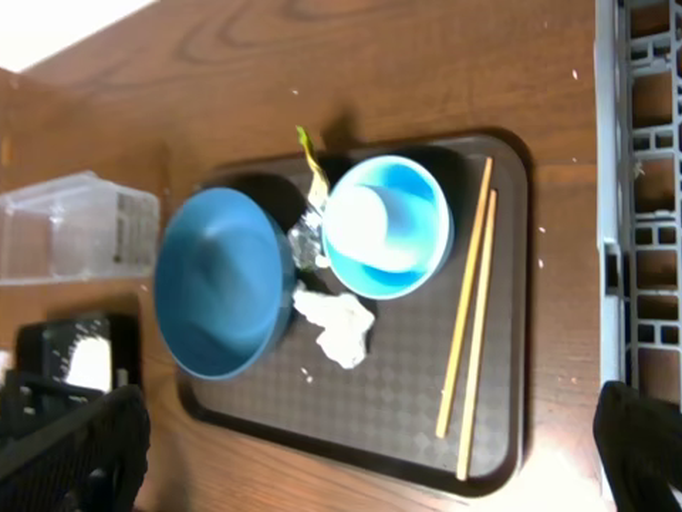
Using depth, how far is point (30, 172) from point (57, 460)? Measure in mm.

roughly 977 mm

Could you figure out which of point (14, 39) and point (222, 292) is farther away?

Point (14, 39) is farther.

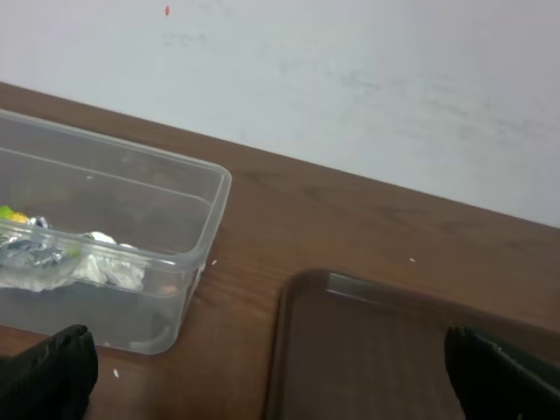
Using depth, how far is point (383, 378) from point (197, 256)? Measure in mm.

roughly 186 mm

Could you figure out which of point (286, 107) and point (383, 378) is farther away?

Point (286, 107) is farther.

